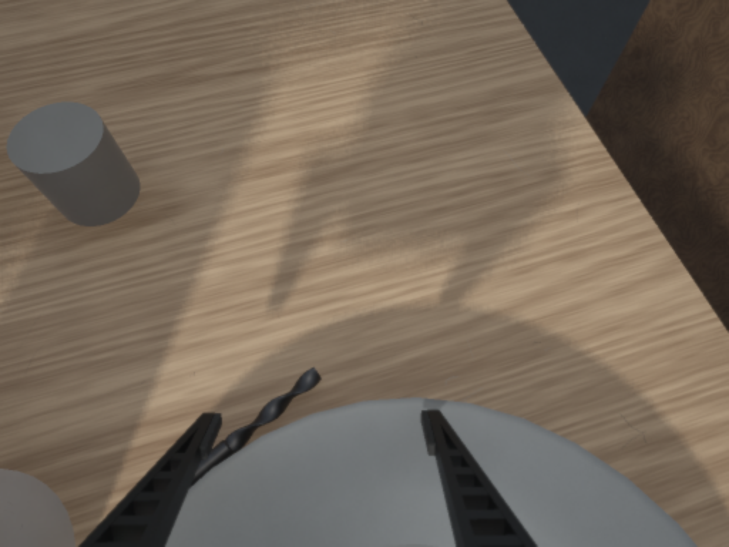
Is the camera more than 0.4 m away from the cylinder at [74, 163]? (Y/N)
N
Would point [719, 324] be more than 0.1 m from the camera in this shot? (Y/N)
Y
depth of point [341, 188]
0.225 m
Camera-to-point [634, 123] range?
0.693 m
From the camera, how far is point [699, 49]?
0.567 m
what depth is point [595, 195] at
0.225 m
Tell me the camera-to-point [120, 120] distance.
0.242 m
